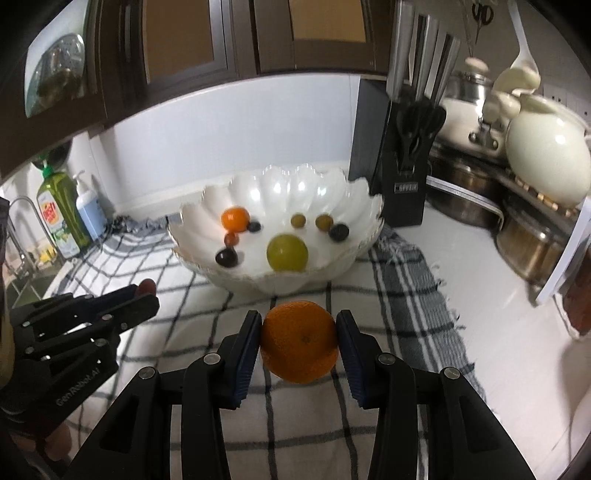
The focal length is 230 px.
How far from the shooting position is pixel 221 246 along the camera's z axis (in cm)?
31.8

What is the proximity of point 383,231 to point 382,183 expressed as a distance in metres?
0.070

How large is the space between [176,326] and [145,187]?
368 millimetres

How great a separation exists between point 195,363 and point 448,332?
8.91 inches

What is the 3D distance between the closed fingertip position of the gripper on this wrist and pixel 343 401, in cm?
9.4

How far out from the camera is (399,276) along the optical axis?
0.260 meters

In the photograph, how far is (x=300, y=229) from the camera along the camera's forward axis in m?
0.341

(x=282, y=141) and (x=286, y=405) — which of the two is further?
(x=282, y=141)

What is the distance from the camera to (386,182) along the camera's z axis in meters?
0.299

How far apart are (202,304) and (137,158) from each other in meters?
0.376

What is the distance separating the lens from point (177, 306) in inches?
9.85

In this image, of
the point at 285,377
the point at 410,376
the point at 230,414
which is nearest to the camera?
the point at 410,376

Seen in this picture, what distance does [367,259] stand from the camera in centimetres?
28.9

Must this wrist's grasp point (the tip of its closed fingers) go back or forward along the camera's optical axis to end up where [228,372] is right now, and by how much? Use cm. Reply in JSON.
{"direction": "back", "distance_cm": 5.7}

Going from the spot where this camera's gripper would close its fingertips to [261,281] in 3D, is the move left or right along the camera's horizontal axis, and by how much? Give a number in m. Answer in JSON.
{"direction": "left", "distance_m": 0.032}

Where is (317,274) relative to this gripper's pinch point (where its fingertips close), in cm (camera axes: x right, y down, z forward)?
(1.6, -1.8, 7.6)

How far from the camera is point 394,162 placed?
28.4 centimetres

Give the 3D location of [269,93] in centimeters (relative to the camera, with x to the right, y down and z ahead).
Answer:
(-5.5, -30.2, 34.7)

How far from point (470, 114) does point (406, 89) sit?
16.1 cm

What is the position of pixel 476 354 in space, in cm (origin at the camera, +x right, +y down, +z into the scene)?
(18.0, 10.1, 16.2)

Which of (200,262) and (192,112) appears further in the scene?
(192,112)

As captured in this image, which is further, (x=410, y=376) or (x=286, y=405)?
(x=286, y=405)

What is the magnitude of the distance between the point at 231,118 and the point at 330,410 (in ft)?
1.536

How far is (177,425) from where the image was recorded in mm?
137

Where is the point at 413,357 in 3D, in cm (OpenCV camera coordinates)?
(10.7, 9.6, 17.8)

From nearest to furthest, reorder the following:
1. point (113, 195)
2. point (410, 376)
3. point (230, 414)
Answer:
point (410, 376)
point (230, 414)
point (113, 195)

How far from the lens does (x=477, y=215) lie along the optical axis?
31.4 cm
